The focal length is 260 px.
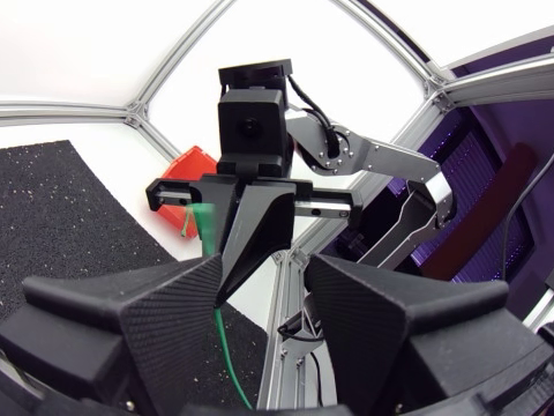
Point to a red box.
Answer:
(184, 173)

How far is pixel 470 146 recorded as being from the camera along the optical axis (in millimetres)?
2152

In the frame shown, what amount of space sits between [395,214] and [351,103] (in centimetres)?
169.7

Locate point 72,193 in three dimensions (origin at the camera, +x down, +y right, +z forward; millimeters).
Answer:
(-18, -351, 350)

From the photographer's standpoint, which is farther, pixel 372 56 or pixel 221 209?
pixel 372 56

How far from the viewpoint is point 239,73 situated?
197 mm

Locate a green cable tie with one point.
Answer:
(222,332)

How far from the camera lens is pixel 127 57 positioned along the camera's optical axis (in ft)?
1.778

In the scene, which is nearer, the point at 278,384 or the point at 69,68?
the point at 278,384

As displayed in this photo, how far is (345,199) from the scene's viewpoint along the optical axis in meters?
0.188

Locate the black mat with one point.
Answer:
(10, 220)

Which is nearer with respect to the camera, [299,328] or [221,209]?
[221,209]

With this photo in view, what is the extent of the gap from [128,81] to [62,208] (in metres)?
0.516

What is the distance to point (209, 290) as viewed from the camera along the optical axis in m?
0.083

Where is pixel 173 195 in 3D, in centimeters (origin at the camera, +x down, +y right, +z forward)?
(-0.9, -8.0, 19.2)

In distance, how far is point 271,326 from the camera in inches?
20.07

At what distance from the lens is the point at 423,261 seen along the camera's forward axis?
6.845 feet

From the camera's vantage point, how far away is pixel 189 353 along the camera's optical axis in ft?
0.214

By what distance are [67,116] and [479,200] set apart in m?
2.839

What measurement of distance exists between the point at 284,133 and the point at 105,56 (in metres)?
0.605
